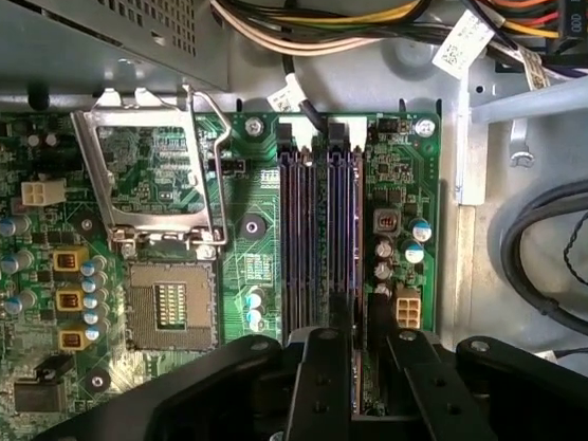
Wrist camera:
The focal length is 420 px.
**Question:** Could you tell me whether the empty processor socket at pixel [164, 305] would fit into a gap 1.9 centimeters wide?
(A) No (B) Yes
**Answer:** (A) No

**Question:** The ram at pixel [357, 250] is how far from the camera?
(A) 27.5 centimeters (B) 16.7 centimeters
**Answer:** (B) 16.7 centimeters

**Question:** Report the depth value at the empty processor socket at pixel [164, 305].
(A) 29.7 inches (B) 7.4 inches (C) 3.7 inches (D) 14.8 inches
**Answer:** (B) 7.4 inches

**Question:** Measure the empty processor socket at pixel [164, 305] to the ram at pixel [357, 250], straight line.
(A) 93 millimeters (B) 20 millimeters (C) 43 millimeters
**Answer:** (A) 93 millimeters

